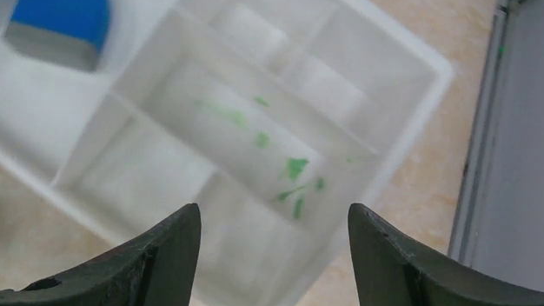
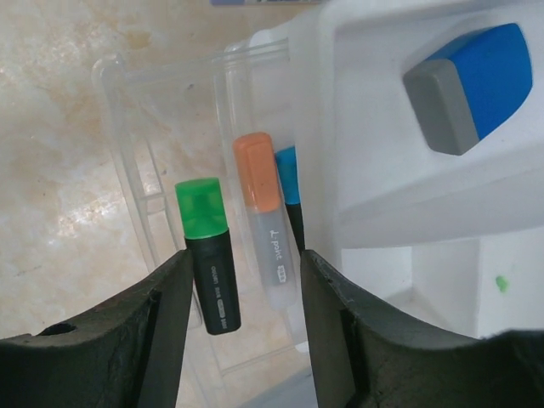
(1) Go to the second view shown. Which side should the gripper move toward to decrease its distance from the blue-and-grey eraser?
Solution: right
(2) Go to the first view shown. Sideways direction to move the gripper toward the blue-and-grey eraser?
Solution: left
